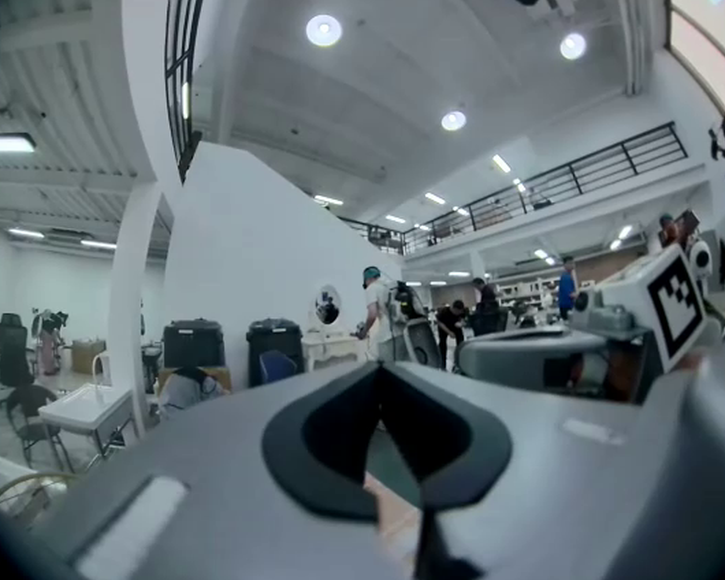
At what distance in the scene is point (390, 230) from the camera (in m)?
6.310

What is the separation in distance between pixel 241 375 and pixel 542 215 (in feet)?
16.966

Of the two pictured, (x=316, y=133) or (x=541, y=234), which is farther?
(x=316, y=133)

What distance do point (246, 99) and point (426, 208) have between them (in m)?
6.816

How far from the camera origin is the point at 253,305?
2.529 meters

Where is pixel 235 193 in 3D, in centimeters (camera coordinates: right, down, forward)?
(-177.3, -128.2, 240.9)

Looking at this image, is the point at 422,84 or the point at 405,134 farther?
the point at 405,134

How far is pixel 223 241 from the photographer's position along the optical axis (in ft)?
7.658

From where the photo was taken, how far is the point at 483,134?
3.611m

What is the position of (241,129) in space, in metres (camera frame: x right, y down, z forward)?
(-3.225, -4.035, 3.934)

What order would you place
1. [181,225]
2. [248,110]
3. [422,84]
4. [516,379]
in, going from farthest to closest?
[248,110]
[422,84]
[181,225]
[516,379]

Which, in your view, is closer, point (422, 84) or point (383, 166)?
point (422, 84)

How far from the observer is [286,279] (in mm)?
2801

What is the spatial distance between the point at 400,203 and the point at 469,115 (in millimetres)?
3489

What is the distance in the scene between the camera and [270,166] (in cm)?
536.4

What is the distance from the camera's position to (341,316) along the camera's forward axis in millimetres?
3281

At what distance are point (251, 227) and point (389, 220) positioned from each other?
6704mm

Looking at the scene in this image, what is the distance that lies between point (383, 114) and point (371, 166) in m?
1.902

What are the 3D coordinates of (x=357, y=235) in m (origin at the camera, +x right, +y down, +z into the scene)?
(-0.090, -0.965, 3.583)

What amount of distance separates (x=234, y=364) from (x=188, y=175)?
100.28 inches

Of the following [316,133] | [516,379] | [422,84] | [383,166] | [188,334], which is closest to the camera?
[516,379]

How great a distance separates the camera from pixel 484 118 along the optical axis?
3317 mm

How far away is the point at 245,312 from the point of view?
2464 millimetres
